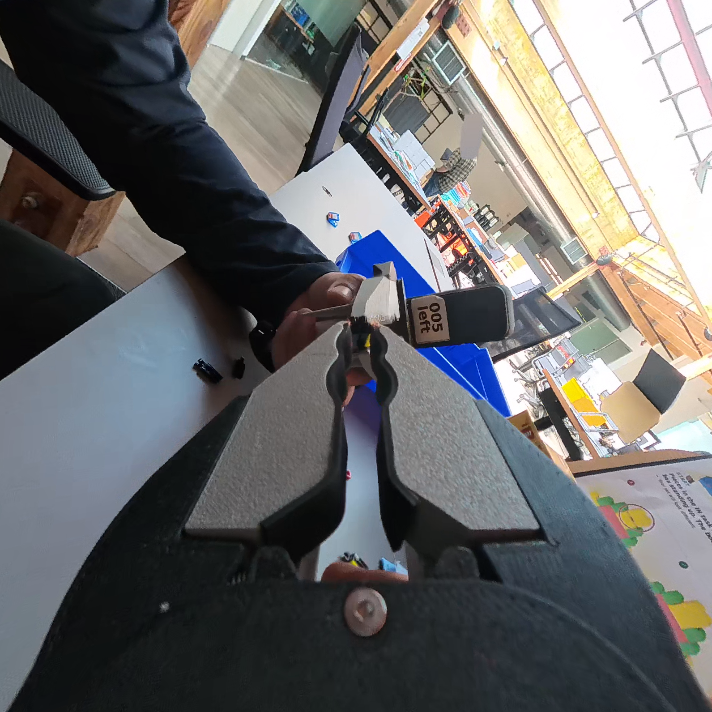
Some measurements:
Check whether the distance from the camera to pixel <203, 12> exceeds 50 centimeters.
Yes.
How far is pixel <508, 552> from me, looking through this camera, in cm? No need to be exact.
6 centimeters.
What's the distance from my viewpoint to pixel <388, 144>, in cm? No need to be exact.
320 centimeters.
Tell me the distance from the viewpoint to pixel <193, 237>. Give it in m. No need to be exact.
0.34 meters.
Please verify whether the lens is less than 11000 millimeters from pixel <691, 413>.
Yes.
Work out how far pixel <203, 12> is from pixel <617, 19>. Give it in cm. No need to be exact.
569 centimeters.
